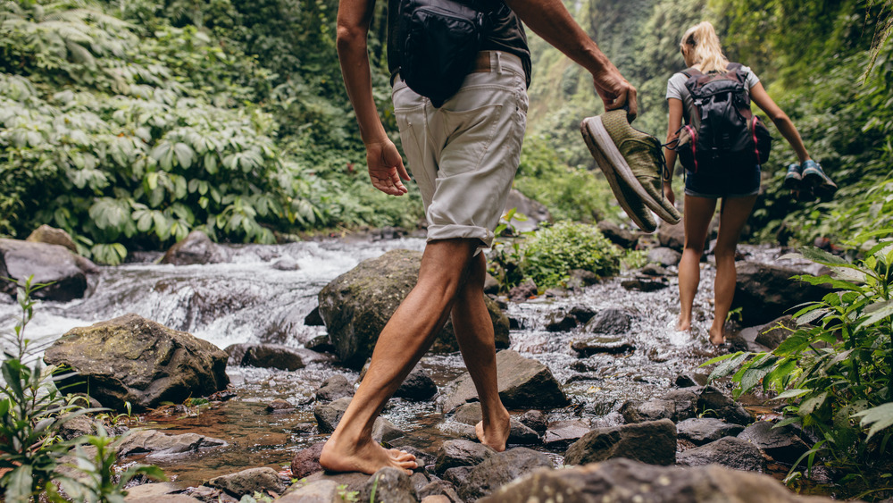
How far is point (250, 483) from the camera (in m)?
1.519
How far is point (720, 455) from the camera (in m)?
1.661
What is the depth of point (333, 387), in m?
2.750
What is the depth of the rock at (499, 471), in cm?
152.0
